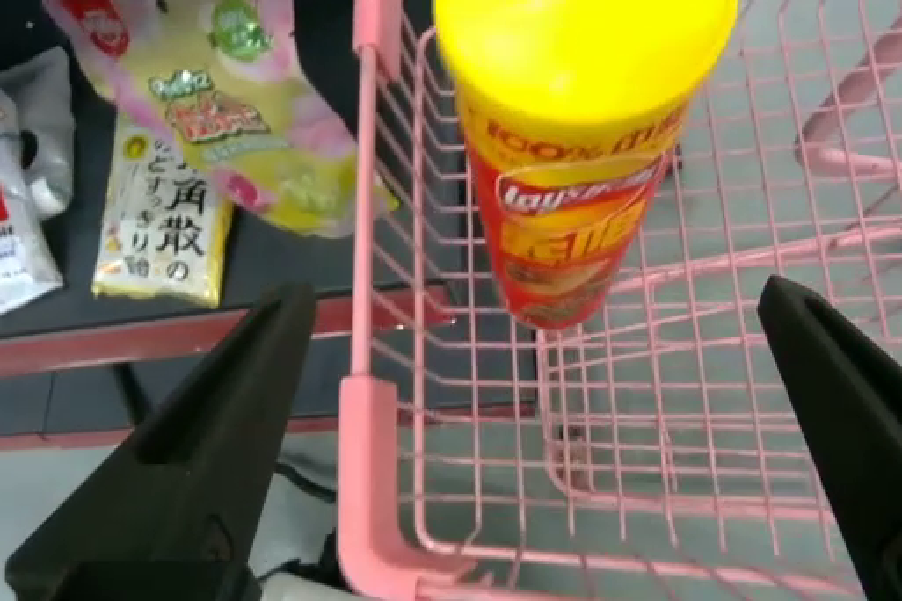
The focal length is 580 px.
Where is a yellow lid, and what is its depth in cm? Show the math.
Pixel: (584, 62)
Opposite edges: (447, 62), (714, 62)
Size in pixels = 714 - 447 = 267 px
True size ≈ 5.8 cm
Depth = focal length · true size / size in pixels = 580 · 5.8 / 267 = 12.6 cm
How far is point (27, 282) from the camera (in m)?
0.536
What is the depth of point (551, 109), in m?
0.124
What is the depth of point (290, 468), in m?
1.000
